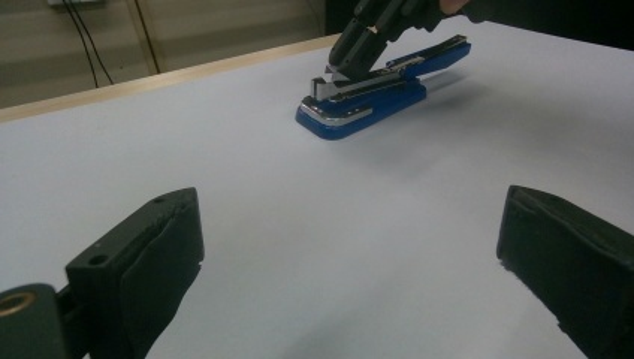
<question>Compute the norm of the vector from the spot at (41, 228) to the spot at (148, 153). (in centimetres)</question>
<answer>Roughly 8.5 centimetres in a straight line.</answer>
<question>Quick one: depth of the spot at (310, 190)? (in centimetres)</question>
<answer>Depth: 22.1 centimetres.</answer>
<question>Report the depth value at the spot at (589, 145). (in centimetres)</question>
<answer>Close to 26.4 centimetres.</answer>
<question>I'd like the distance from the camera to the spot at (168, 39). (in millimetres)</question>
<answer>Approximately 1312 millimetres.</answer>
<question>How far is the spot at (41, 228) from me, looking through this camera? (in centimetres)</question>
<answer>Around 19.5 centimetres.</answer>
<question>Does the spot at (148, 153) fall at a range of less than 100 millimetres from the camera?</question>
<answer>No</answer>
